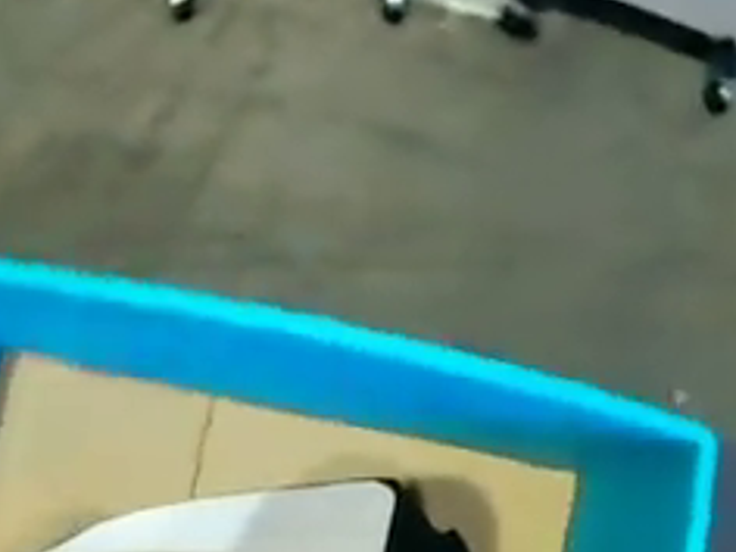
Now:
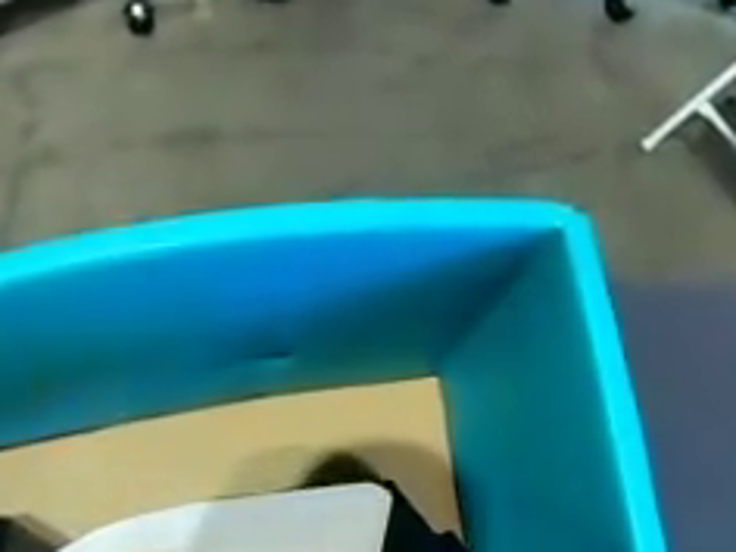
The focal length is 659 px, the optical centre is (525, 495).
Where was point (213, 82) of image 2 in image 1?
[440, 96]
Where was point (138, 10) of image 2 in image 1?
[394, 0]
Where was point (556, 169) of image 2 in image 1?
[713, 288]
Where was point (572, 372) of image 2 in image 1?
[680, 525]
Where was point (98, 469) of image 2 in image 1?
[326, 447]
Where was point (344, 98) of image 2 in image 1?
[550, 155]
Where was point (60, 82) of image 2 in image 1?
[303, 39]
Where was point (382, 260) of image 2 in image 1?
[598, 421]
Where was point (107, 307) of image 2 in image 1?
[427, 382]
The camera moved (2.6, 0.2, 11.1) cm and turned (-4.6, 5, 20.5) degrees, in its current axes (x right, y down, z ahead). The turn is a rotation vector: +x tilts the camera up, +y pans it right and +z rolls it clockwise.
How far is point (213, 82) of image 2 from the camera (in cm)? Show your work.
In image 1: (440, 96)
Lens distortion: too large to triangulate
Depth: about 99.3 cm
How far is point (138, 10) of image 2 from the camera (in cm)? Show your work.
In image 1: (394, 0)
Lens distortion: too large to triangulate
Depth: about 88.3 cm
